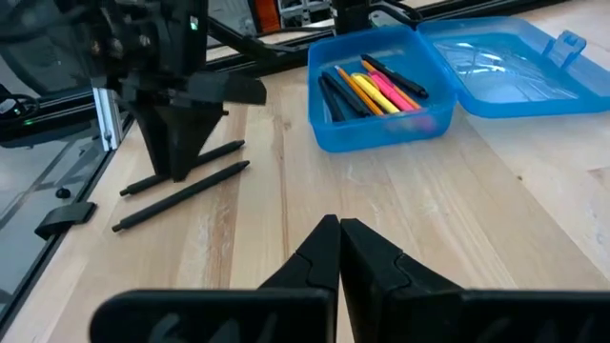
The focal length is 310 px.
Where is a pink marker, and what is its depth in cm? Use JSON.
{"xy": [384, 85], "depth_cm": 36.1}
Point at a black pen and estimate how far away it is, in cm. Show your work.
Position in the image: (216, 177)
Edge pixels: (112, 230), (249, 162)
Apparent size = sqrt((249 - 112)**2 + (230 - 162)**2) = 153 px
Physical size ~ 14.5 cm
Depth = focal length * physical size / apparent size = 310 * 14.5 / 153 = 29.4 cm
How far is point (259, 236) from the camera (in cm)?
25.6
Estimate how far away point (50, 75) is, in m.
1.752
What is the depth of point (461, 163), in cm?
26.6
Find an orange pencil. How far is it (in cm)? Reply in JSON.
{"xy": [372, 105], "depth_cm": 34.1}
